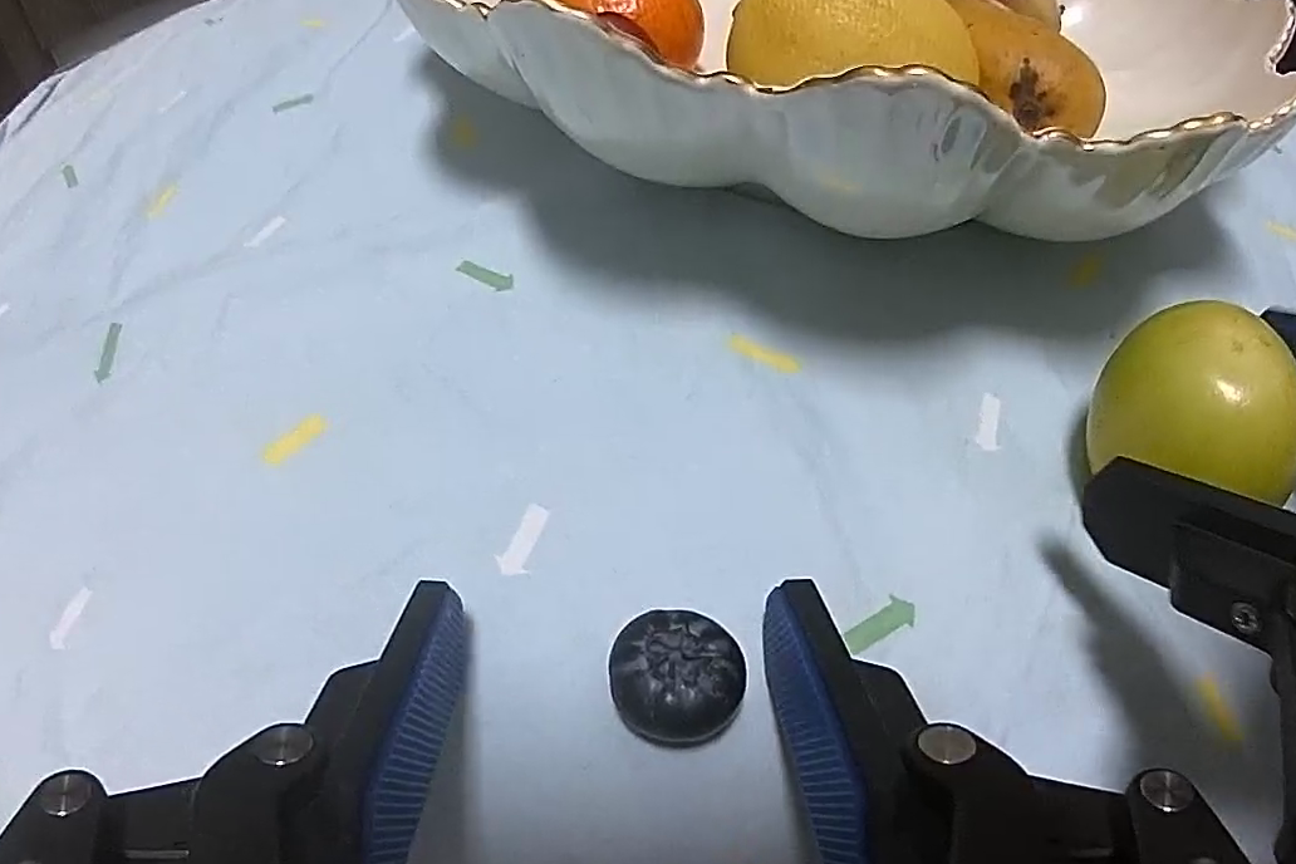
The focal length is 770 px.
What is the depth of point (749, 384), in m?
0.155
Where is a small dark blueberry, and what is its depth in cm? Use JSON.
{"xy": [678, 676], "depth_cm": 11.0}
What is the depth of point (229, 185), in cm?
20.6
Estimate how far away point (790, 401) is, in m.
0.152
